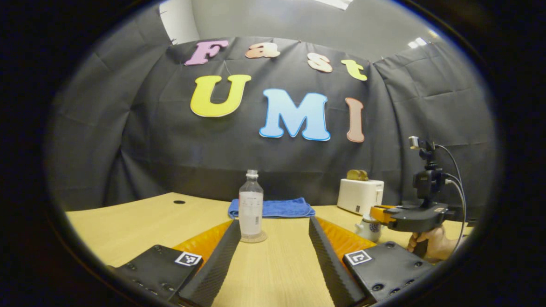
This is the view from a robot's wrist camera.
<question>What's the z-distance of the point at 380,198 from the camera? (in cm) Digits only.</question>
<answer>50</answer>
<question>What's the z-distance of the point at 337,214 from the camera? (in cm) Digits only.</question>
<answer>59</answer>
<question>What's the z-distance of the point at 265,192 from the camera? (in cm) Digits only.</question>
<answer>73</answer>
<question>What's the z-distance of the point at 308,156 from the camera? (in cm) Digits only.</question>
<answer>77</answer>
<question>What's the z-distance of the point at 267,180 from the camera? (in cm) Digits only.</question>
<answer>74</answer>
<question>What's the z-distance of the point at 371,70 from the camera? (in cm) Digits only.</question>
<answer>94</answer>
